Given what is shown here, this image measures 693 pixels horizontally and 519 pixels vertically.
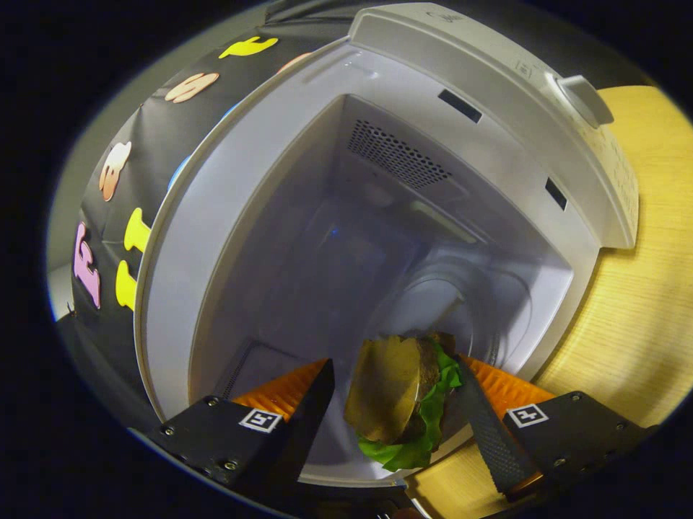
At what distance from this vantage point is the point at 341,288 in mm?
314

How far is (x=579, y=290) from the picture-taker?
0.097 metres

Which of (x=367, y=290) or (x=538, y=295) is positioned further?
(x=367, y=290)

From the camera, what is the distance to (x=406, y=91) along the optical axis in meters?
0.077

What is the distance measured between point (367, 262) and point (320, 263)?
2.45 inches

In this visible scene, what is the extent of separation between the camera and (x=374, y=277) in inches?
12.35

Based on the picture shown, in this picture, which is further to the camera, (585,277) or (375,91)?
(585,277)

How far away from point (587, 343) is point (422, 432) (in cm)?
12.6

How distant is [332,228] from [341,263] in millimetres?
52

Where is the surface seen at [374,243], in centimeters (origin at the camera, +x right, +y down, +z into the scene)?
(3.6, -2.4, 30.5)

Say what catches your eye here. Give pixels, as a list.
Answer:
- white microwave (502, 94)
- glass turntable (494, 302)
- burger (393, 389)
- light wooden table (667, 289)
- vent grille (398, 156)

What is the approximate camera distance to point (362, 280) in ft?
1.029

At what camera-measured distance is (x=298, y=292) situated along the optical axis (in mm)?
307

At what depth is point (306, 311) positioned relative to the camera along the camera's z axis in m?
0.314

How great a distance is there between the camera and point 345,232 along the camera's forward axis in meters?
0.301

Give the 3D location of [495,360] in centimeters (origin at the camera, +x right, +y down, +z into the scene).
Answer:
(9.7, 7.9, 12.2)

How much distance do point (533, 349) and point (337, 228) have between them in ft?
0.844

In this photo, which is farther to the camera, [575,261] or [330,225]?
[330,225]
